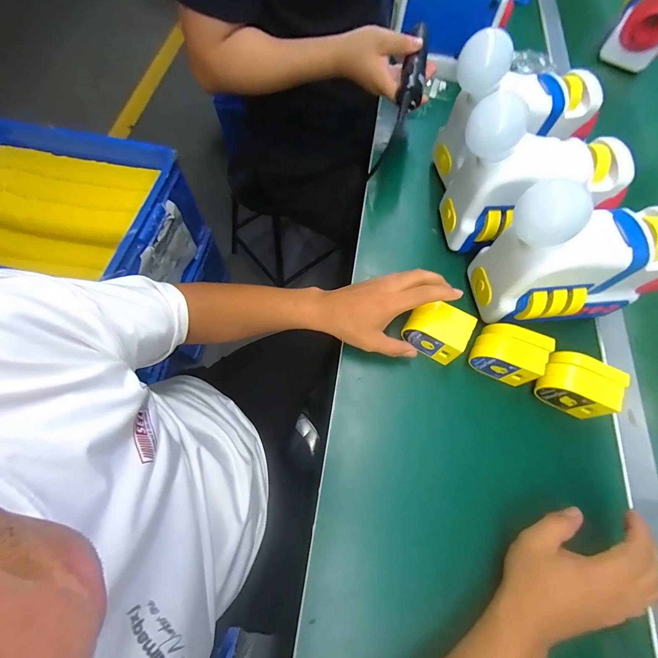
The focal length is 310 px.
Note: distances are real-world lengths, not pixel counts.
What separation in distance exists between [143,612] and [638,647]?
456 mm

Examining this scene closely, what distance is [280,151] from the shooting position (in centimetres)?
67.4

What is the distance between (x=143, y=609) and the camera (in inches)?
9.07

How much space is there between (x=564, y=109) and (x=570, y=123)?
28 mm

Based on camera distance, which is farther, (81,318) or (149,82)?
(149,82)

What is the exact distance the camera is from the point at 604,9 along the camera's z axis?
5.133ft

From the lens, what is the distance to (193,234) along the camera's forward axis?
0.913m

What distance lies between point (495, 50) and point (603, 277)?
28.8 centimetres

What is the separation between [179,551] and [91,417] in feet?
0.509

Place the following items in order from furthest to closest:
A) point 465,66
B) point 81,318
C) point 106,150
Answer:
1. point 106,150
2. point 465,66
3. point 81,318

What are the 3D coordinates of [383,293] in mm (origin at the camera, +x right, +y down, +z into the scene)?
(64, -42, 363)

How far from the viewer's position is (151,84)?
1.546 metres

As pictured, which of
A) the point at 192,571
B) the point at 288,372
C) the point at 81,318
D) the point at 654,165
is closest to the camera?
the point at 81,318

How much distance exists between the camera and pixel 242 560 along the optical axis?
1.302ft

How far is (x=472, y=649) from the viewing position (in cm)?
27.8

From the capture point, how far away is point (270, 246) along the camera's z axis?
1275 millimetres

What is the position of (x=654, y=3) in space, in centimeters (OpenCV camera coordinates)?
(60.6, -60.6, 57.3)

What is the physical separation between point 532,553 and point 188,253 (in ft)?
3.102

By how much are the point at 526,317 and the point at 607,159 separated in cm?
20.8

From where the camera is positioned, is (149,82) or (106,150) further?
(149,82)

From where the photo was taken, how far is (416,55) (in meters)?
0.464

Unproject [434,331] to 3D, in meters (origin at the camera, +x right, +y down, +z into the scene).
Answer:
(0.129, 0.003, 0.375)

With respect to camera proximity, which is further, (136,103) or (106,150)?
(136,103)
